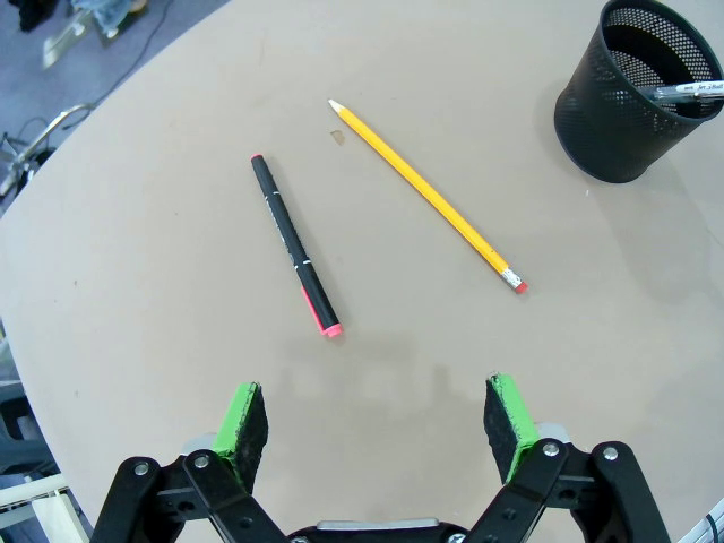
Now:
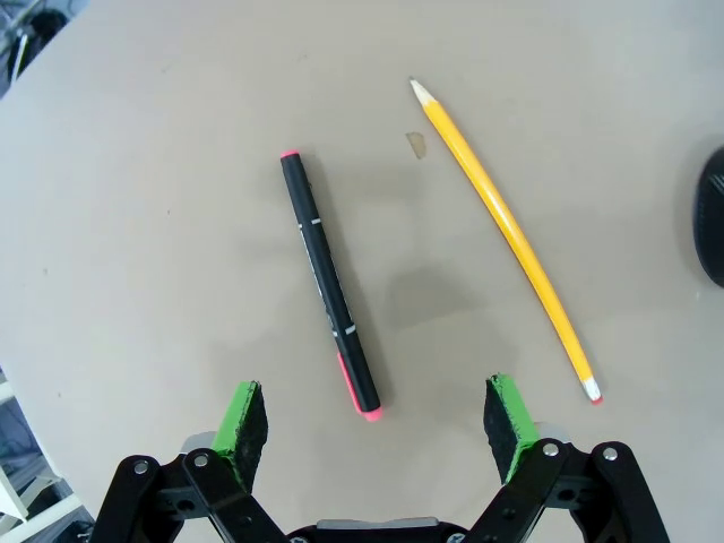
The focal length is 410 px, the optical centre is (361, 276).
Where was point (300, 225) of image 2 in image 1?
[266, 197]
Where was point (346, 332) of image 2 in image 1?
[303, 263]
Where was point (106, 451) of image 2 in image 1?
[113, 442]
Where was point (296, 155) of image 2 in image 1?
[260, 156]
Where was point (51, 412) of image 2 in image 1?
[65, 416]
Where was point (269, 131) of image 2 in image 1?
[243, 148]
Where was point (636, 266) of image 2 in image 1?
[518, 181]
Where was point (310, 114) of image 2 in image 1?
[268, 133]
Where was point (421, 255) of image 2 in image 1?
[351, 204]
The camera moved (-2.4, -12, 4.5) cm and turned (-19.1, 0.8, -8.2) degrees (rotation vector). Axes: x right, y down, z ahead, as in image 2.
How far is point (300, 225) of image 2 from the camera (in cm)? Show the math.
In image 1: (266, 197)
Lens distortion: small
Corrected for the turn = (266, 197) rotated by (19.1, -0.8, 8.2) degrees = (271, 23)
Shift in y = 23 - 225 = -202 px
Pixels from centre = 23 - 276 = -253 px
Depth = (focal length * move down - pixels from centre * move ahead) / shift = (410 * (-12) - (-253) * 4.5) / (-202) = (-4920 - (-1138.5)) / (-202) = -3781.5 / (-202) = 18.7 cm
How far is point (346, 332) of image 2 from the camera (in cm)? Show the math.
In image 1: (303, 263)
Lens distortion: small
Corrected for the turn = (303, 263) rotated by (19.1, -0.8, 8.2) degrees = (306, 110)
Shift in y = 110 - 332 = -222 px
Pixels from centre = 110 - 276 = -166 px
Depth = (focal length * move down - pixels from centre * move ahead) / shift = (410 * (-12) - (-166) * 4.5) / (-222) = (-4920 - (-747)) / (-222) = -4173 / (-222) = 18.8 cm
